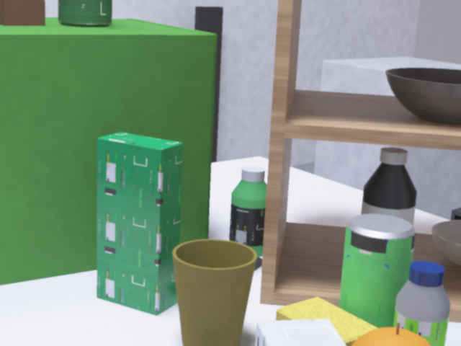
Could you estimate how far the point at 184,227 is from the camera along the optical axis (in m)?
0.959

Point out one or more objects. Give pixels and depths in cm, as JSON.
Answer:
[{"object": "can", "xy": [375, 267], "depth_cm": 71.8}]

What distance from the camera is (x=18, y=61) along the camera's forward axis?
804mm

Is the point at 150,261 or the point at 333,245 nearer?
the point at 150,261

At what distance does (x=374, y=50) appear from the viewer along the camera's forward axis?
17.999 ft

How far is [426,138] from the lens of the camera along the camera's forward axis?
0.773 meters

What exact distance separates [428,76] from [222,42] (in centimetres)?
359.5

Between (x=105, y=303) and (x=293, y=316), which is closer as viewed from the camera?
(x=293, y=316)

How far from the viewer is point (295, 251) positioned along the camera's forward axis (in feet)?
3.159

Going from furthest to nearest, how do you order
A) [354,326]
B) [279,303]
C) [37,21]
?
[37,21]
[279,303]
[354,326]

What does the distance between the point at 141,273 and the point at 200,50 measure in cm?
28.1

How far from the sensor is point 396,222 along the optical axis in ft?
2.446

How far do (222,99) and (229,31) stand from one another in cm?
40.1

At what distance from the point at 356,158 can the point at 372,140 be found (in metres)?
1.822

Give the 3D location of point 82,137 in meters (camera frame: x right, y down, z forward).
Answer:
(-0.166, -0.040, 0.861)

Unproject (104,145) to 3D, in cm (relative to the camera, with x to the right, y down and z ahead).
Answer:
(-12.9, -2.8, 78.5)

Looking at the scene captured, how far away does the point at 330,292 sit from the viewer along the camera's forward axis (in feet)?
2.765

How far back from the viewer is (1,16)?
2.949 feet
